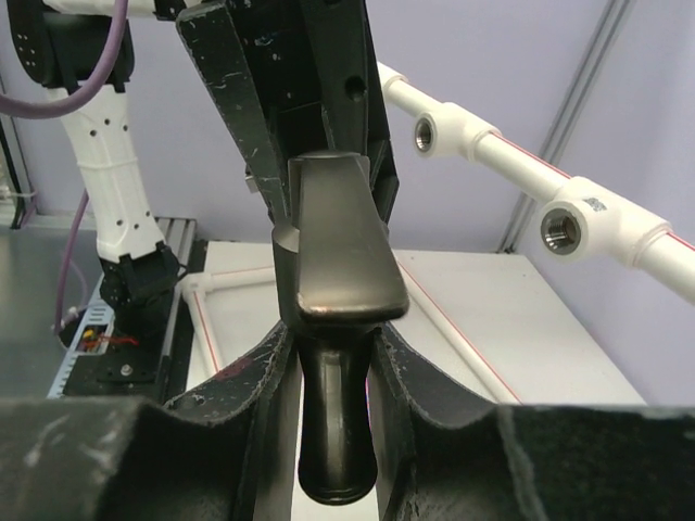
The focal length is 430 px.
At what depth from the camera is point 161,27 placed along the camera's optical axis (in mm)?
656

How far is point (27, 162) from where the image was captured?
2.453 feet

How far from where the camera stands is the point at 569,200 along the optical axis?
0.809 feet

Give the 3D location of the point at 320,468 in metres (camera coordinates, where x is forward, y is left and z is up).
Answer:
(0.106, 0.007, -0.051)

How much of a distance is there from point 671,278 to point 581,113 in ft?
2.43

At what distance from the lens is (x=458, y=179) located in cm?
92.4

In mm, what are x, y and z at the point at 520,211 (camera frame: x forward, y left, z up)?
(989, -404, 124)

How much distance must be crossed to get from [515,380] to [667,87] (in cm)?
52.2

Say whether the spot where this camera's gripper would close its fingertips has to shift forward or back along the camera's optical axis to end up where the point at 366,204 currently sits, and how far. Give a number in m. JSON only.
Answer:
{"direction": "back", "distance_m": 0.044}

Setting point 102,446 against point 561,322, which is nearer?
point 102,446

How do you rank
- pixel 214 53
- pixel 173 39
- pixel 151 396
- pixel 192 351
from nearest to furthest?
pixel 214 53 → pixel 151 396 → pixel 192 351 → pixel 173 39

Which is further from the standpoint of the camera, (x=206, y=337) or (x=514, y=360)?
(x=514, y=360)

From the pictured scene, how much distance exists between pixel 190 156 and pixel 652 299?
83.6 centimetres

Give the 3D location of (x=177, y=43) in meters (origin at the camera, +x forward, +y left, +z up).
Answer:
(0.673, 0.272, 0.352)

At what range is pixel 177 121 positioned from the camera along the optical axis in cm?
74.6

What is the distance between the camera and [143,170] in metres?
0.79

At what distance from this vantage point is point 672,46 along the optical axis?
65.8 centimetres

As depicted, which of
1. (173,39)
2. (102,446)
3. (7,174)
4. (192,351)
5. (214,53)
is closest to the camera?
(102,446)

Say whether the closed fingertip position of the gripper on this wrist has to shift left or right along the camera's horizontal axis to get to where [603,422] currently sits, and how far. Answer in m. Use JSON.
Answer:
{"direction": "right", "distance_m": 0.024}

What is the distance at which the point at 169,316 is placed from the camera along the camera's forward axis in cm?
63.6

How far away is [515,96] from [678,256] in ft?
2.30

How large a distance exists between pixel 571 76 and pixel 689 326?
501mm

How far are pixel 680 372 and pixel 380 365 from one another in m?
0.75

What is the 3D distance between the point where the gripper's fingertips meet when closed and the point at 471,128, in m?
0.27

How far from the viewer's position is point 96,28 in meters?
0.40

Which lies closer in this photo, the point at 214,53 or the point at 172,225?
the point at 214,53

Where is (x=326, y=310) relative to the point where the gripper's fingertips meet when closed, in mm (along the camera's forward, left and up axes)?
(-64, 1, 11)
